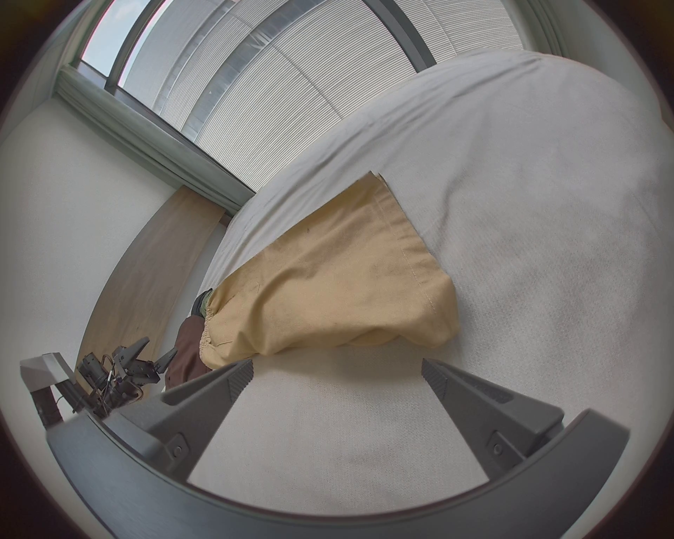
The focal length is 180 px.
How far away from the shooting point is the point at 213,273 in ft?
2.47

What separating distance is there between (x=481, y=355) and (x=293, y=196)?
0.53 m

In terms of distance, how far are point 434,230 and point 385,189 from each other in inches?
4.01

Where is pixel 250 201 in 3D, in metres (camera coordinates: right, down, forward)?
(-0.582, -0.457, 1.115)

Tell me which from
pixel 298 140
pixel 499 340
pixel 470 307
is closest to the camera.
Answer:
pixel 499 340

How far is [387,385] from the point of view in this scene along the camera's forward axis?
0.12 metres

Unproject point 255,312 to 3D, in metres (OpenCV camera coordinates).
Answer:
(-0.097, 0.051, 0.204)

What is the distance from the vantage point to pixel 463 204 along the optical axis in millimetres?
152

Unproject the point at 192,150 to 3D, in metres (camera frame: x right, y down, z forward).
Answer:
(-0.943, -0.782, 0.860)

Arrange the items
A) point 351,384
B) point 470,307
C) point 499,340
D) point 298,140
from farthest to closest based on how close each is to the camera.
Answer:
point 298,140 → point 351,384 → point 470,307 → point 499,340

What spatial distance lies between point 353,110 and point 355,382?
4.059 feet

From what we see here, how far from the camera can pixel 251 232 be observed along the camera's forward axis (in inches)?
22.42

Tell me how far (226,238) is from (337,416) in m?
1.14

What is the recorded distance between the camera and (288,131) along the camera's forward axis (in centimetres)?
92.6

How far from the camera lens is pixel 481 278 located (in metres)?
0.12

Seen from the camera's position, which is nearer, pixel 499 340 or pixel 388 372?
pixel 499 340

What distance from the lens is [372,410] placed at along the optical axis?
121 millimetres

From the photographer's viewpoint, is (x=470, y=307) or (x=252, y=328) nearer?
(x=470, y=307)

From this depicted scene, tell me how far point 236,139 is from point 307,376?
1355mm

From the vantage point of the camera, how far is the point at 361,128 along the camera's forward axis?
1.557 ft

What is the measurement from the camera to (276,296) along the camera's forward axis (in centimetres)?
19.9

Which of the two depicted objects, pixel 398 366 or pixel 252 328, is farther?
pixel 252 328

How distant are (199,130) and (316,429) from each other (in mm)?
1564
